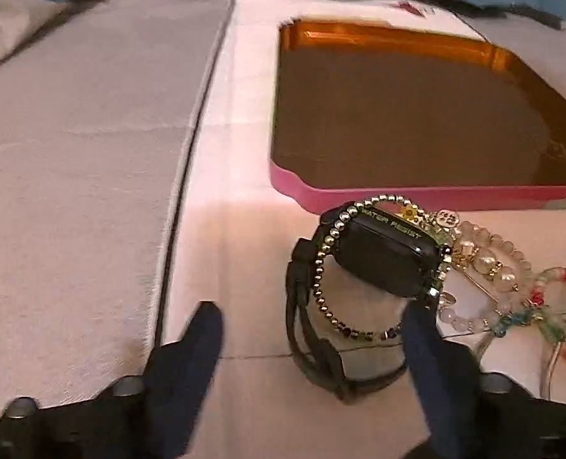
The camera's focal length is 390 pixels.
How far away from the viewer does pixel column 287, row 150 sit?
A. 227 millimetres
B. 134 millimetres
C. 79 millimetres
A
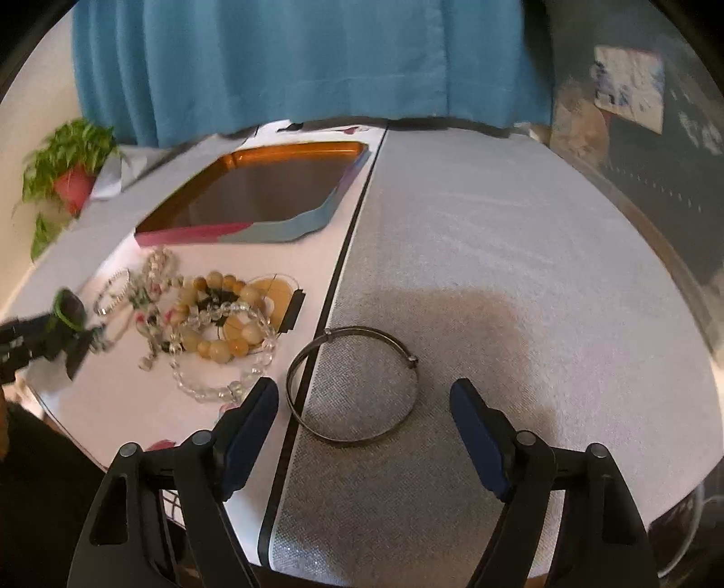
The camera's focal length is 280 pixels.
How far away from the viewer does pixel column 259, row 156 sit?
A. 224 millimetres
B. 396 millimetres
B
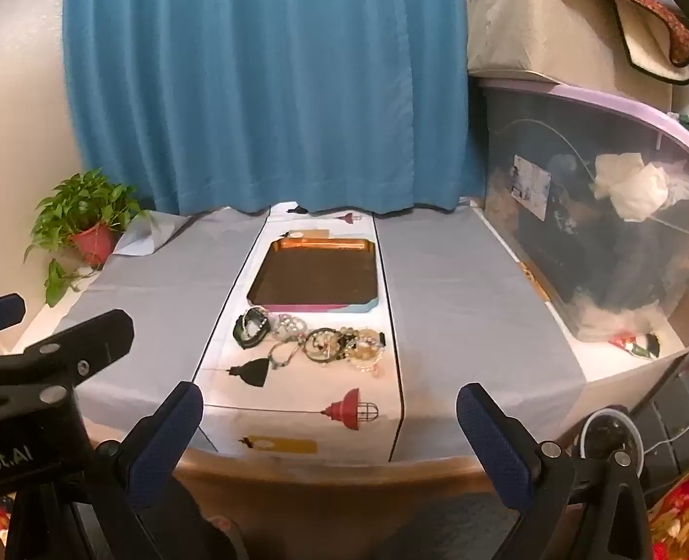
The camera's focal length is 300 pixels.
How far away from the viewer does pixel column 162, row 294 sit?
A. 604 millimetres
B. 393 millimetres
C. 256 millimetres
A
